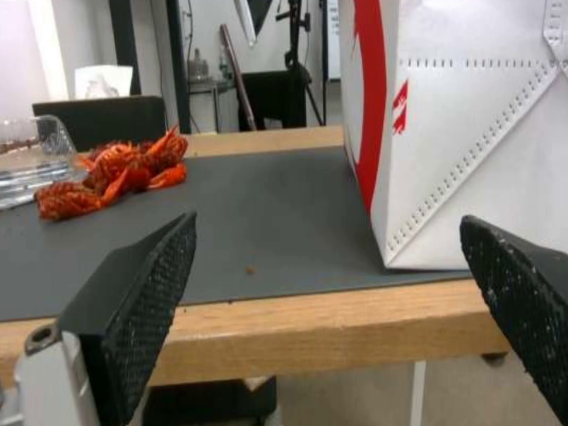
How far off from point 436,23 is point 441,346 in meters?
0.13

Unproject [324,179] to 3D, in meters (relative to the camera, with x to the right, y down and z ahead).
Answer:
(0.050, -0.030, 0.416)

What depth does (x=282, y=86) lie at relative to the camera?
2.63m

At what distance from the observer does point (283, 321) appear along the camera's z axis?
18.9 cm

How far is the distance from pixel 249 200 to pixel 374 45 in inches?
7.78

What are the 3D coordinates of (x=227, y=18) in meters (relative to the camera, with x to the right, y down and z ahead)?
(-0.434, -1.145, 2.695)

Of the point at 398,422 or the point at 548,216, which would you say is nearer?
the point at 548,216

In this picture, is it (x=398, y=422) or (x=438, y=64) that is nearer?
(x=438, y=64)

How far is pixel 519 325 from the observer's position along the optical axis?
0.303 ft

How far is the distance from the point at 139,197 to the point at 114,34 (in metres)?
0.66

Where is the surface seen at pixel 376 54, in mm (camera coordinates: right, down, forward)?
(59, -75, 213)

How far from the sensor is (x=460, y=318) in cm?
18.0

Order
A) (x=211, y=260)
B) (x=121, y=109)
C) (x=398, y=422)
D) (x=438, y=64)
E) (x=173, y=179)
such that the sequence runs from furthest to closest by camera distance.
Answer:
(x=398, y=422) > (x=121, y=109) > (x=173, y=179) > (x=211, y=260) > (x=438, y=64)

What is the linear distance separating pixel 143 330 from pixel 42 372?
0.079 ft

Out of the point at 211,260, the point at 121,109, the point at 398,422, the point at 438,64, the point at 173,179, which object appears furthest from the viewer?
the point at 398,422

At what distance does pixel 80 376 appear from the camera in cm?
7.4

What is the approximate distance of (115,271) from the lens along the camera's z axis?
0.310ft

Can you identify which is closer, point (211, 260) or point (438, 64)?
point (438, 64)

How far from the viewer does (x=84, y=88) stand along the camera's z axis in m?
0.77

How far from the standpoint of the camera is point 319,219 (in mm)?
307

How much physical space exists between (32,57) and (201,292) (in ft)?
2.60

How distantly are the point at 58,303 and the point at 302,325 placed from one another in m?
0.17

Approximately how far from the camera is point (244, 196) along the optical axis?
1.289 ft
